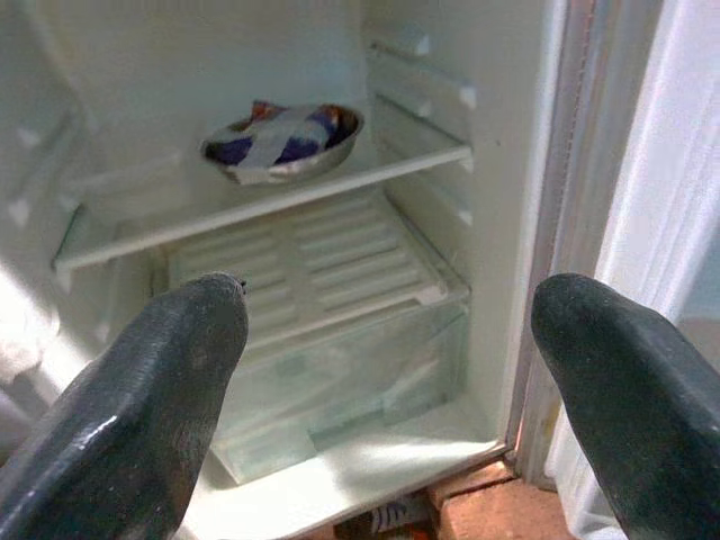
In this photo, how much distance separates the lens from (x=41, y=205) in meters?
0.38

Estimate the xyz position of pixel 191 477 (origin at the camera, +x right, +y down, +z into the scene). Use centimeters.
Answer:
(-2.9, 3.6, 7.7)

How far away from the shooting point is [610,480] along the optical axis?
0.08 m

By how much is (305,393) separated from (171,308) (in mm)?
519

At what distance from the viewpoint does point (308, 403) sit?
58.6 centimetres

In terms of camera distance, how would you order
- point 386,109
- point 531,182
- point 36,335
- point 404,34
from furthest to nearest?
1. point 386,109
2. point 404,34
3. point 531,182
4. point 36,335

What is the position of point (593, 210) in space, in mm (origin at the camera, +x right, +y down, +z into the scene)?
(169, -40, 336)

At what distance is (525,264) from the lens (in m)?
0.43

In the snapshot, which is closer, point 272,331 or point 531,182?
point 531,182

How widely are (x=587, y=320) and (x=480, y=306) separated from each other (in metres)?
0.48

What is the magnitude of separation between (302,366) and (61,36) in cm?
44.9

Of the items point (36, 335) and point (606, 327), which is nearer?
point (606, 327)

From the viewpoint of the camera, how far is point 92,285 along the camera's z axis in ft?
1.41

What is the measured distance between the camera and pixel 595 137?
313 mm

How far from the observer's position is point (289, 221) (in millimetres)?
688

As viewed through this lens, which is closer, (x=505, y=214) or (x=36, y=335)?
(x=36, y=335)

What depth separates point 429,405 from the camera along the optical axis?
0.69m

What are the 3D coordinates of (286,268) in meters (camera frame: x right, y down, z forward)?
(-0.101, 0.003, 0.601)

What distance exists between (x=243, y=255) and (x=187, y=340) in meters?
0.58

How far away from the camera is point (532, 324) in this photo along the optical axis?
0.338 feet

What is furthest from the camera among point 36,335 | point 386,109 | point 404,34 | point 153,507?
point 386,109

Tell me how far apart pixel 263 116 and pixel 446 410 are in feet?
1.59

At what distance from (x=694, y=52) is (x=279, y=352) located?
0.43m
